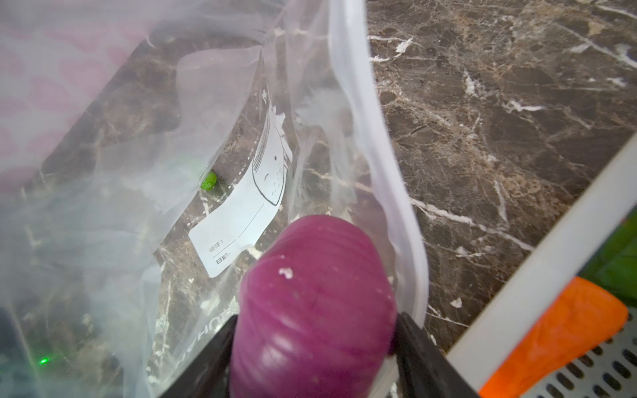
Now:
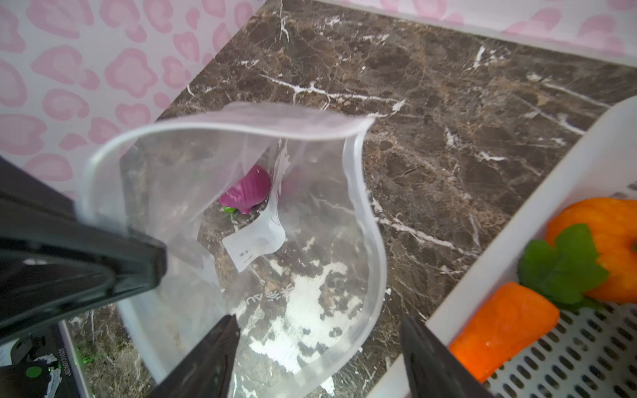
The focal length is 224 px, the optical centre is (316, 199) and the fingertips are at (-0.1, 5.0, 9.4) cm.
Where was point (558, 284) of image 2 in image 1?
[625, 272]
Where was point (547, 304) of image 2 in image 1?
[612, 300]
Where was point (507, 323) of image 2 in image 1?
[554, 326]
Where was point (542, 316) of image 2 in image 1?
[604, 316]
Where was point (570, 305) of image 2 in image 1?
[635, 300]
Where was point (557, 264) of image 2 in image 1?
[625, 248]
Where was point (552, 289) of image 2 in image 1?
[615, 279]
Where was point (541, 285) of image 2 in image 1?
[600, 273]
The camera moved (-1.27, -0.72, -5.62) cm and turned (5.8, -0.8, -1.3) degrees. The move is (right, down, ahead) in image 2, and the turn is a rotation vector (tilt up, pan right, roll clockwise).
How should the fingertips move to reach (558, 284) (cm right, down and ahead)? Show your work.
Same point in image 1: (625, 272)
Lens distortion: small
Without the rotation = (625, 272) rotated by (-5.8, 0.8, 1.3) degrees = (645, 307)
Shift in x = 645 - 558 = 87 px
Pixels from centre = 645 - 316 = 329 px
Depth = (focal length * move right - pixels from centre * move ahead) / shift = (224 * (-1.27) - 329 * (-5.62)) / 87 = (-284.48 - (-1848.98)) / 87 = 1564.5 / 87 = 18.0 cm
Right of the camera ~ 19.5 cm
Down from the camera ~ 6.4 cm
From the fingertips = (right, down, depth) - fingertips = (19.5, 6.4, 18.0) - (-0.1, 5.0, 9.4) = (19.6, 1.4, 8.6) cm
Would closing now pinch that exact spot? no
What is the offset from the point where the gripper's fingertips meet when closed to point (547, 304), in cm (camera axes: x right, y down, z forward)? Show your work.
Same point in image 1: (612, 300)
Lens distortion: small
Without the rotation = (612, 300) rotated by (-5.8, 0.8, 1.3) degrees = (635, 338)
Shift in x = 635 - 547 = 88 px
Pixels from centre = 635 - 316 = 319 px
Depth = (focal length * move right - pixels from centre * move ahead) / shift = (224 * (-1.27) - 319 * (-5.62)) / 88 = (-284.48 - (-1792.78)) / 88 = 1508.3 / 88 = 17.1 cm
Right of the camera ~ 17.7 cm
Down from the camera ~ 7.6 cm
From the fingertips = (right, down, depth) - fingertips = (17.7, 7.6, 17.1) - (-0.1, 5.0, 9.4) = (17.8, 2.6, 7.7) cm
Would closing now pinch that exact spot? no
